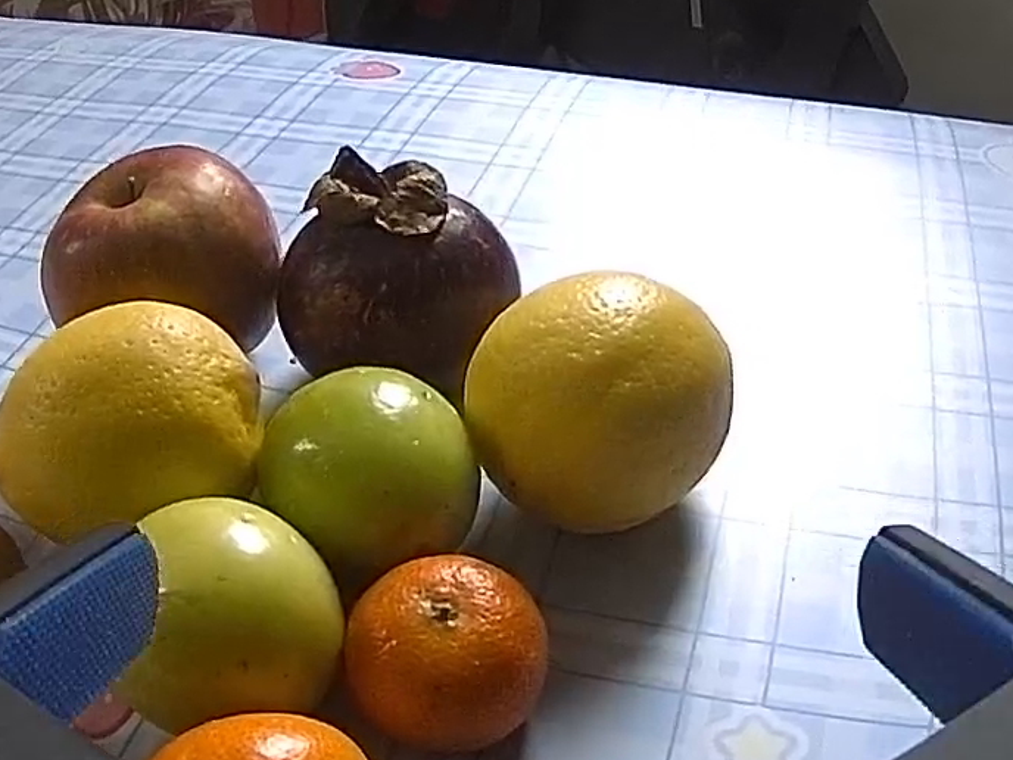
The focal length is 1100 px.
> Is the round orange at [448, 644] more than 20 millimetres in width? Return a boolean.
True
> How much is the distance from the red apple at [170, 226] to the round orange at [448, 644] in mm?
126
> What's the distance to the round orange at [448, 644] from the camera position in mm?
185
